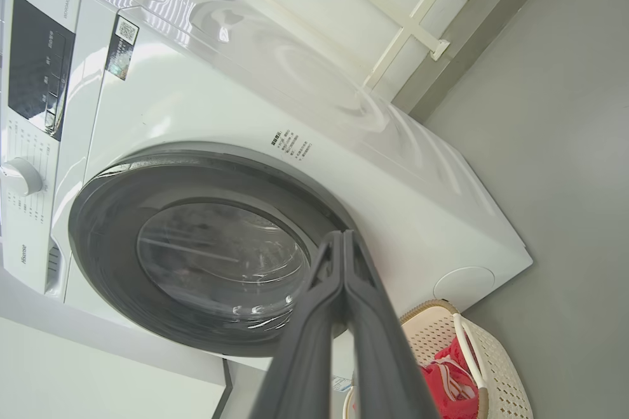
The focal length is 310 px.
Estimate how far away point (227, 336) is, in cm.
63.1
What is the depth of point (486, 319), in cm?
59.3
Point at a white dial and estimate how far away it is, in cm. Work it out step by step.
Location: (21, 176)
Opposite edges: (13, 159), (26, 196)
Span in pixels = √((26 − 13)² + (196 − 159)²) = 39 px
True span ≈ 5.6 cm
Distance = focal length × true span / span in pixels = 310 × 5.6 / 39 = 44.5 cm
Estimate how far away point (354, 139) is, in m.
0.448
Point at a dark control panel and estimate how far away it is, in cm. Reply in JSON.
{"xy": [42, 76], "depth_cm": 36.6}
